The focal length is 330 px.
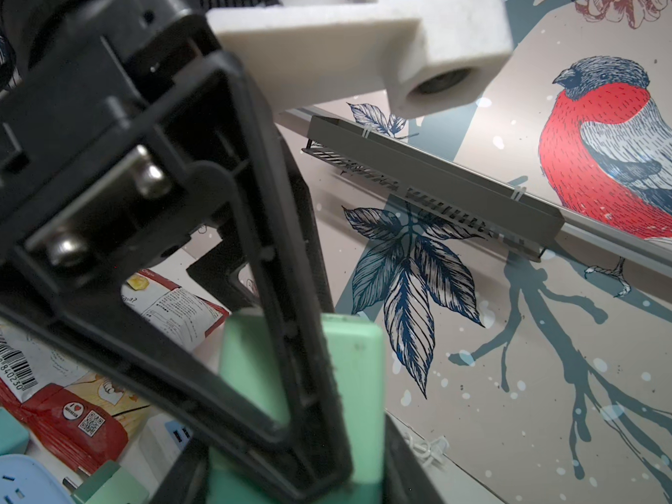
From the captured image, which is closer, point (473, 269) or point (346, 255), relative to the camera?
point (473, 269)

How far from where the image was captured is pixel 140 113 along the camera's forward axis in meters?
0.058

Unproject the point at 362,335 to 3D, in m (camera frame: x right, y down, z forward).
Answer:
(0.006, 0.018, 0.080)

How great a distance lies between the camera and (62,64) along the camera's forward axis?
0.059 meters

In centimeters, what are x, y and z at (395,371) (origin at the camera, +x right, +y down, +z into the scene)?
(11.2, 21.8, 68.0)

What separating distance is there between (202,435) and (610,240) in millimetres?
632

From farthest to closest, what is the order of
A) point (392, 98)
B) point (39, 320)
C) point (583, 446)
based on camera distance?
point (583, 446), point (392, 98), point (39, 320)

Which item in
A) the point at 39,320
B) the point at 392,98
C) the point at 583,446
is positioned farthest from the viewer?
the point at 583,446

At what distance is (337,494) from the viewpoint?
0.248ft

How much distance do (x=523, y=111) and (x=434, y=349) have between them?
0.429 metres

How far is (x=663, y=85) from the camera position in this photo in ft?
1.839

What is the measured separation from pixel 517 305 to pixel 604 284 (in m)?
0.120

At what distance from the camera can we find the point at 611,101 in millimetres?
581

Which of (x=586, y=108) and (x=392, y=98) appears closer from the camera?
(x=392, y=98)

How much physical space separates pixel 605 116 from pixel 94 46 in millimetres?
726

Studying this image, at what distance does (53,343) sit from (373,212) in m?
0.666

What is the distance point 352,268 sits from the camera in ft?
2.356

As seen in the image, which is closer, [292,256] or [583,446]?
[292,256]

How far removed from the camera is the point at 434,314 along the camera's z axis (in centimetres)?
66.3

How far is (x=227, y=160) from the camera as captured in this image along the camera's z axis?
0.062 m

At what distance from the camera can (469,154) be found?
0.648m

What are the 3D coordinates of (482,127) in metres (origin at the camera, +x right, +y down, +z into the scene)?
(0.264, -0.215, 0.643)

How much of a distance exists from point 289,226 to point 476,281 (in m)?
0.632
